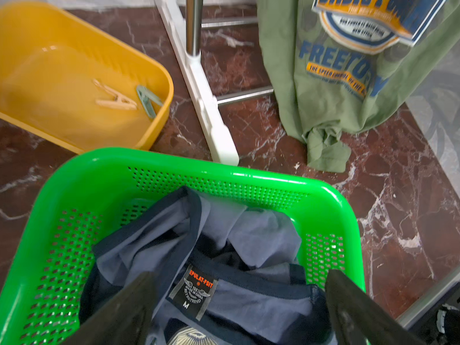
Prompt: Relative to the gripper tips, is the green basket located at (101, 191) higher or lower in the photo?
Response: Higher.

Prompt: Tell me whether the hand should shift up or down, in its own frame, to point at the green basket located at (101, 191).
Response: Down.

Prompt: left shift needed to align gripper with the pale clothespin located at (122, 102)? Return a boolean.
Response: True

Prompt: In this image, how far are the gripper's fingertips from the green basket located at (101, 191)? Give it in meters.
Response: 0.229 meters.

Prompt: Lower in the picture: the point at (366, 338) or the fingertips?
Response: The point at (366, 338).

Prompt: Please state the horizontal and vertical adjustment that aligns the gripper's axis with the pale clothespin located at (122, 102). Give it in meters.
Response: 0.191 meters left / 0.040 meters up.

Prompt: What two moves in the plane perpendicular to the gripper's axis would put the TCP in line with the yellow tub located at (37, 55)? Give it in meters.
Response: 0.320 meters left / 0.103 meters up.

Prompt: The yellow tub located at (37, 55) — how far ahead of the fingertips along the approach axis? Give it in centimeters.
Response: 28.8 centimeters.

